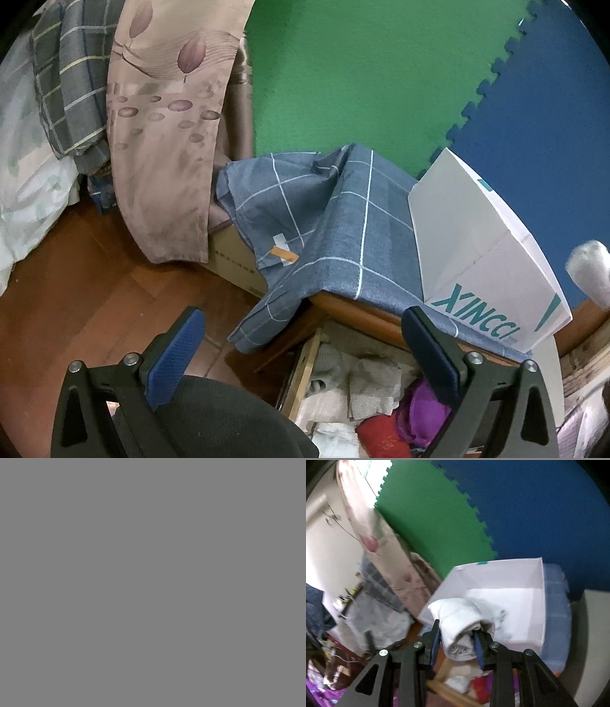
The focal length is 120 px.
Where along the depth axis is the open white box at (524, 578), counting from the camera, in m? 0.310
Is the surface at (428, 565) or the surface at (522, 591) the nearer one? surface at (522, 591)
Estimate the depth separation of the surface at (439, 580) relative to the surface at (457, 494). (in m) 0.523
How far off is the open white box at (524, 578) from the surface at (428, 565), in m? 0.716
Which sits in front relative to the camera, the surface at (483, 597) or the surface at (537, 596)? surface at (537, 596)
